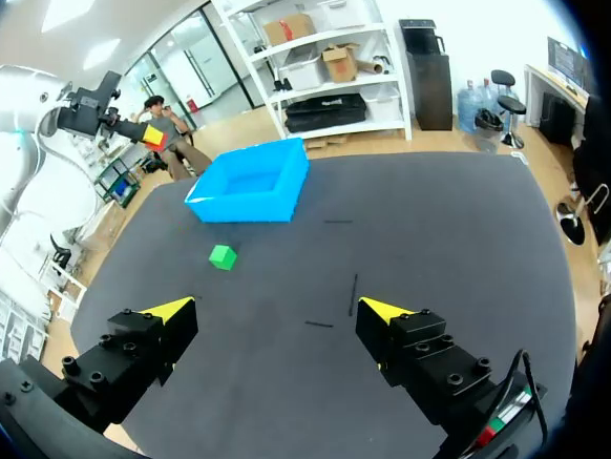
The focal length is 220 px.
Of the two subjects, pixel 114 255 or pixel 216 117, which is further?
pixel 216 117

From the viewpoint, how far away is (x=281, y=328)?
266mm

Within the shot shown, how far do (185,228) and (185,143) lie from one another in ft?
6.286

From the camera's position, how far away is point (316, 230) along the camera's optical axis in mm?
354

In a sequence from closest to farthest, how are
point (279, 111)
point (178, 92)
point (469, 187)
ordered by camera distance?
1. point (469, 187)
2. point (279, 111)
3. point (178, 92)

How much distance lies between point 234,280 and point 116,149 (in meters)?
4.242

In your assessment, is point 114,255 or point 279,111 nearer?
point 114,255

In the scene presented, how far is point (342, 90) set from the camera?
5.750 feet

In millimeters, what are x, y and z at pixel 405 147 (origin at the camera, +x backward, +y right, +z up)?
(-1550, 805, 636)

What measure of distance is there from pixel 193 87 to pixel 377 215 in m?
4.262

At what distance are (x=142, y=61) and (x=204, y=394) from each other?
479.5cm

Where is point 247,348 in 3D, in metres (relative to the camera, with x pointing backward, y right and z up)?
(-0.259, -0.074, -0.159)

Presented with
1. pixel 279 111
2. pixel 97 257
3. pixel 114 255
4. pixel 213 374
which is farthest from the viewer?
pixel 97 257

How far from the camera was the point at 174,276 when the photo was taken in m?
0.384

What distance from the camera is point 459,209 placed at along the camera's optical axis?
0.289m

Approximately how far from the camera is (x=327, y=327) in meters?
0.252

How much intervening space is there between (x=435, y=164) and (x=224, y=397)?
514 millimetres

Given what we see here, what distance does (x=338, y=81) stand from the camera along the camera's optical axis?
4.384ft

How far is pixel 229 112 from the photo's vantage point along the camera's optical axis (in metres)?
3.473

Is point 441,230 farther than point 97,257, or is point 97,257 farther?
point 97,257

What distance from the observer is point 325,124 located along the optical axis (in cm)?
175.5

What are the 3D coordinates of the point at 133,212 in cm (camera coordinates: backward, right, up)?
(-249.7, -245.0, 23.3)

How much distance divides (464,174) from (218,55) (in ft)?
12.948
